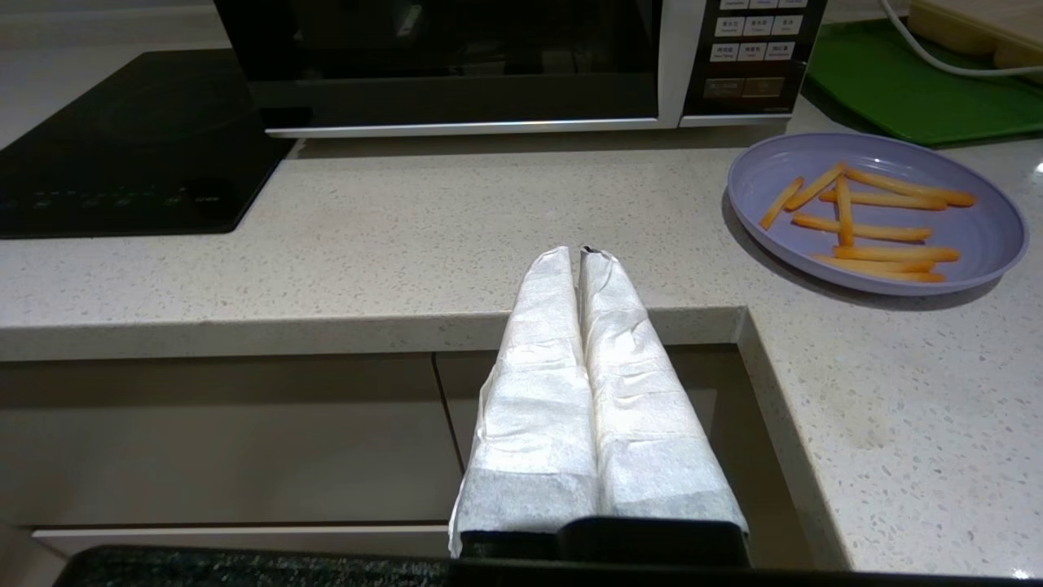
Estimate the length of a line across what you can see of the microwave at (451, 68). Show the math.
True span ≈ 46.5 cm
Edge pixels: (242, 68), (806, 68)
Span in the image = 806 - 242 = 564 px
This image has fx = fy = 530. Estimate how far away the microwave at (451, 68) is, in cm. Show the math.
Distance from the camera = focal length × true span / span in the image = 530 × 46.5 / 564 = 43.7 cm
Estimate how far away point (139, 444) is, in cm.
49.2
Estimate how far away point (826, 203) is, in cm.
39.8
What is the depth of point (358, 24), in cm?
41.7
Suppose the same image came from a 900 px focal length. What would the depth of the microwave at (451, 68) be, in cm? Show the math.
Distance from the camera = focal length × true span / span in the image = 900 × 46.5 / 564 = 74.2 cm
